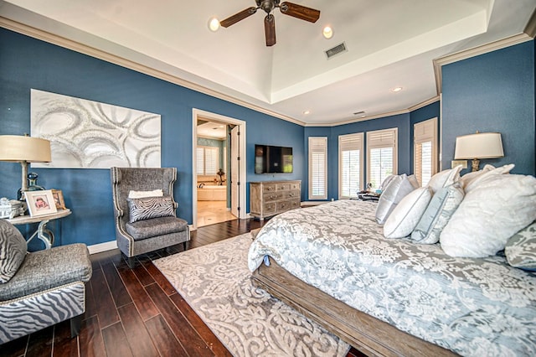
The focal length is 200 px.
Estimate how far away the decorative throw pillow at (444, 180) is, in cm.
143.7
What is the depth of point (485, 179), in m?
1.338
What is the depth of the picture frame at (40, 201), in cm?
208.0
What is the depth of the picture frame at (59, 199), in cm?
232.8
